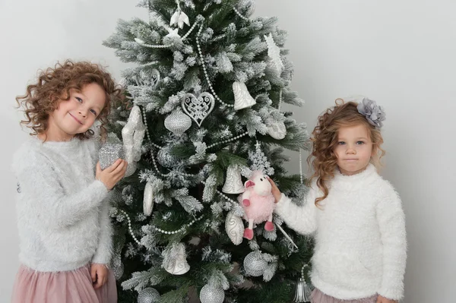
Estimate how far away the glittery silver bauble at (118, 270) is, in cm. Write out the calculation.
Edges: (118, 264), (118, 280)
Real size ≈ 5.3 cm
Size in pixels = 280 - 264 = 16 px
Focal length ≈ 430 px
Distance from the camera = focal length · real size / size in pixels = 430 · 5.3 / 16 = 142.4 cm
